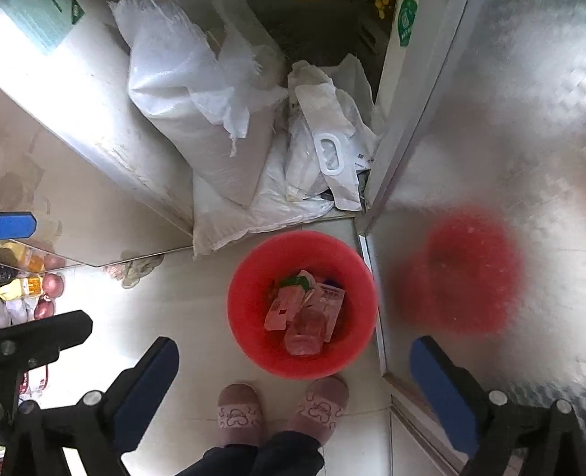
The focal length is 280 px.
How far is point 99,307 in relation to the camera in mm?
662

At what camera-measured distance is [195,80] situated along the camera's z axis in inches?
10.11

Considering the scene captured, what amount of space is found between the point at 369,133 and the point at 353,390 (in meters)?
0.523

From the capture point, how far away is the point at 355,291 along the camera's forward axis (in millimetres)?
480

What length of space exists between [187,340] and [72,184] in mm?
473

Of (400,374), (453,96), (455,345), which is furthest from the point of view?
(400,374)

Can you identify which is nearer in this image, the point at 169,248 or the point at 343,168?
the point at 343,168

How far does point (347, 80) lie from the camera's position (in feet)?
1.060

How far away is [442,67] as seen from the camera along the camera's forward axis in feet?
0.501

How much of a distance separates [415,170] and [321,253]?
0.248 meters

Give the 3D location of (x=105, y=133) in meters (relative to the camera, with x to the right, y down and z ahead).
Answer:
(-0.231, -0.135, 0.263)

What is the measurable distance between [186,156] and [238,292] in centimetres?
23.7

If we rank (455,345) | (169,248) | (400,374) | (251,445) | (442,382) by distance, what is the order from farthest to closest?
(169,248) → (251,445) → (400,374) → (455,345) → (442,382)

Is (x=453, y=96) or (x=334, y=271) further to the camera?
(x=334, y=271)

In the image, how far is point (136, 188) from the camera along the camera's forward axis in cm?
34.9

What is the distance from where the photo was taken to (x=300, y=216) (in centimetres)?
53.1

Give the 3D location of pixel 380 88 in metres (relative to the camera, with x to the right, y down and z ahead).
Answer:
(0.112, -0.197, 0.307)

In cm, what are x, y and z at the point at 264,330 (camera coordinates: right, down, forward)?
(-5.5, 17.8, 50.4)

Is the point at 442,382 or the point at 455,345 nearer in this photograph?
the point at 442,382

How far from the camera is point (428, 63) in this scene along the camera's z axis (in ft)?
0.517

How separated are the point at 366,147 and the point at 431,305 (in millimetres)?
248

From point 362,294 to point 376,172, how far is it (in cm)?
20.0

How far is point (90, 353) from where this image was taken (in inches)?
24.69
